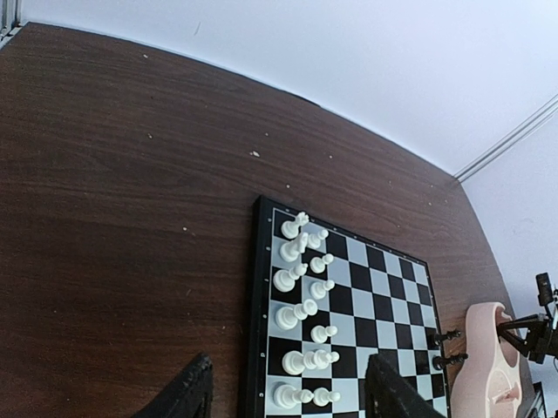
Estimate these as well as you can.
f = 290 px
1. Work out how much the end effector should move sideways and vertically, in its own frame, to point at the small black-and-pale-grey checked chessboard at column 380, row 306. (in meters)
right 0.101 meters, down 0.129 meters
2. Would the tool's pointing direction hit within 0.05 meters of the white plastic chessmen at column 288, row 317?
no
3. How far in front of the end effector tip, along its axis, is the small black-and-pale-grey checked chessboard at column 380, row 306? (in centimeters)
17.5 centimeters
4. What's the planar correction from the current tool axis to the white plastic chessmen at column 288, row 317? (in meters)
left 0.001 meters, down 0.081 meters
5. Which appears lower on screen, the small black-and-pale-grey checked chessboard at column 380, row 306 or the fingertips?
the fingertips
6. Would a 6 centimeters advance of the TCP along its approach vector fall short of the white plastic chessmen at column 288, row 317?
yes
